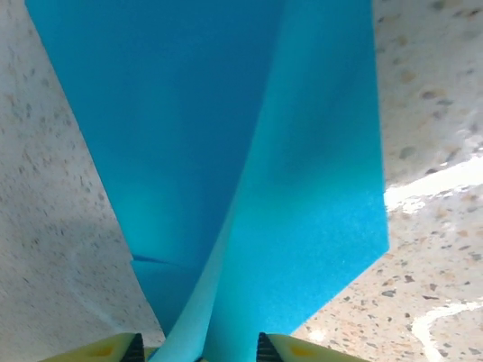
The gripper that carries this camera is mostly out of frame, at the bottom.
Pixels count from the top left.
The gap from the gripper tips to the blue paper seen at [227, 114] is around 6.6 cm.
